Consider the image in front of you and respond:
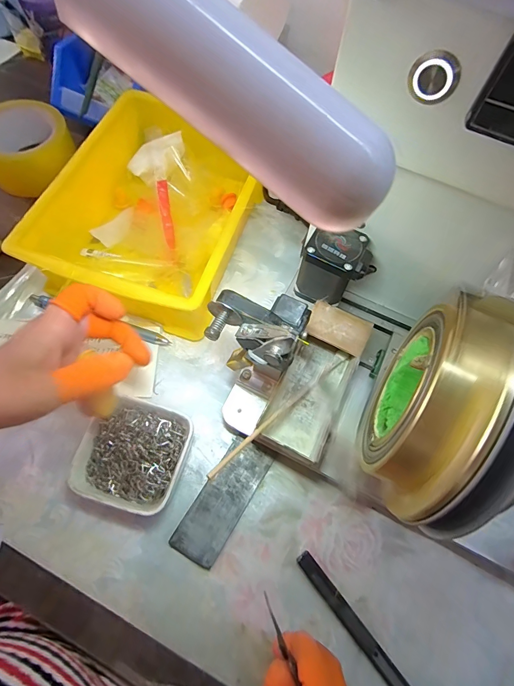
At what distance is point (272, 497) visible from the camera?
0.995ft

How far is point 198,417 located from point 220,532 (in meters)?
0.10

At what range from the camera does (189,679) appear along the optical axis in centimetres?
25.2

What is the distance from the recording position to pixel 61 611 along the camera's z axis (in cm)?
26.7

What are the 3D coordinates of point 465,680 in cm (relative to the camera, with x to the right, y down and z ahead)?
(14.7, 23.8, 25.8)

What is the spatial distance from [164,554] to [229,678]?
91 millimetres

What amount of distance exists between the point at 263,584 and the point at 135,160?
0.44m

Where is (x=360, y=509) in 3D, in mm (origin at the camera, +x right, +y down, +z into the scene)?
(85, 137, 301)

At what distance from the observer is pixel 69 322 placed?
0.23 meters

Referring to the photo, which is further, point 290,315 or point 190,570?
point 190,570

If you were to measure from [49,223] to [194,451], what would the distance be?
0.25m

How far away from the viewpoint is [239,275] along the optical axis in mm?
393

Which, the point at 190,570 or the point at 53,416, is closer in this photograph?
the point at 190,570

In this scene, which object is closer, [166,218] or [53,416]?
[53,416]

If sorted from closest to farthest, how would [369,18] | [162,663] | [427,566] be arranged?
[369,18]
[162,663]
[427,566]

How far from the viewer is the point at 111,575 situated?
0.904 ft

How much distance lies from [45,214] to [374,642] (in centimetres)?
43.7

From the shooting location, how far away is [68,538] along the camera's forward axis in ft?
0.93

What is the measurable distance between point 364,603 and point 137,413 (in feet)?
0.75

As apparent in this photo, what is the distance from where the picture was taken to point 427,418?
6.06 inches

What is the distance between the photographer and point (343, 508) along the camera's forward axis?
0.986ft

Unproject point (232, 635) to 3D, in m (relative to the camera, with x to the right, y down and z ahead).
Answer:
(-0.017, 0.210, 0.263)

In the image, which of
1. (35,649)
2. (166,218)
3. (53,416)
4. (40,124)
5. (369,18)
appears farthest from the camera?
(40,124)
